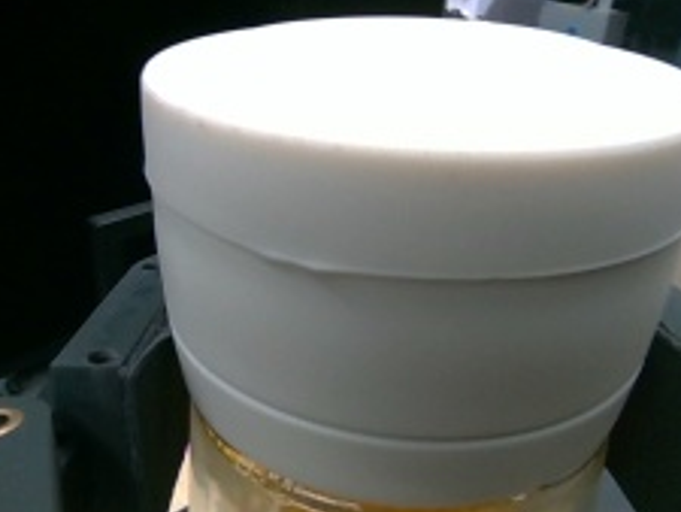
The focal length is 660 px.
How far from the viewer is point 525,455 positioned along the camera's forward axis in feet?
0.218

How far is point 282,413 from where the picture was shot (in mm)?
64

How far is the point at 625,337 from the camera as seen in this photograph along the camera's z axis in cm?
6.5

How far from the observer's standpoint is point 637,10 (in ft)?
18.793

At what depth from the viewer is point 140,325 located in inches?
3.17

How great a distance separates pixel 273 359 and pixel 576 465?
3.6 cm

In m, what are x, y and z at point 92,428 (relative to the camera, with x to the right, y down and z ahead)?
(-0.028, 0.019, 0.074)

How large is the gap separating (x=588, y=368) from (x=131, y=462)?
50 millimetres

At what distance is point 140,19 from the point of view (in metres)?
1.206

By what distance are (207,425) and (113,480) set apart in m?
0.013

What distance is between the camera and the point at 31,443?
64 mm

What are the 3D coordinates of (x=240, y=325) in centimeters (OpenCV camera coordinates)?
(-0.9, 0.6, 6.1)

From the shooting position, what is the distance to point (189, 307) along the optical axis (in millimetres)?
66

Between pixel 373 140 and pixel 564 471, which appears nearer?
pixel 373 140

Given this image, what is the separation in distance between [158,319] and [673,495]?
2.61 inches

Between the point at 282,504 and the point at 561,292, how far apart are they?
36 millimetres

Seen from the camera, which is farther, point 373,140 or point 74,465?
point 74,465

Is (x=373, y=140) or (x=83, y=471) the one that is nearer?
(x=373, y=140)

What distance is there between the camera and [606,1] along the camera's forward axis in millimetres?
5601

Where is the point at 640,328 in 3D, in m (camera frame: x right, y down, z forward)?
(0.030, 0.007, 0.066)
